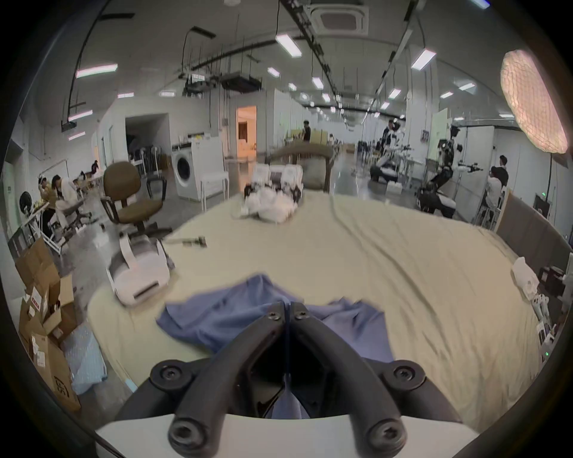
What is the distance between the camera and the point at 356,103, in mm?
The point at 356,103 sits about 5593 mm away.
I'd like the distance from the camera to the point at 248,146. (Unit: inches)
264.8 in or so.
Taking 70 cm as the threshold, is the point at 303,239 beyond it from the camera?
Nope.
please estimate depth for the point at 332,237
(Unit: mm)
About 588 mm from the camera.
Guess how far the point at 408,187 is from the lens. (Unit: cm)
Roughly 322.5 cm from the viewpoint.
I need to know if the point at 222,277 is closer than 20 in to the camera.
Yep.
